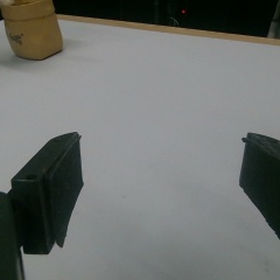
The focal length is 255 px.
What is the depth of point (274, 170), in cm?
8.0
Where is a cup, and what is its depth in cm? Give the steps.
Location: (31, 28)
Opposite edges: (5, 33), (56, 19)
Apparent size = sqrt((56 - 5)^2 + (33 - 19)^2) = 53 px
Physical size ≈ 7.8 cm
Distance from the camera = focal length * physical size / apparent size = 255 * 7.8 / 53 = 37.5 cm
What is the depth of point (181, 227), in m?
0.153
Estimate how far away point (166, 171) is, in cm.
18.9
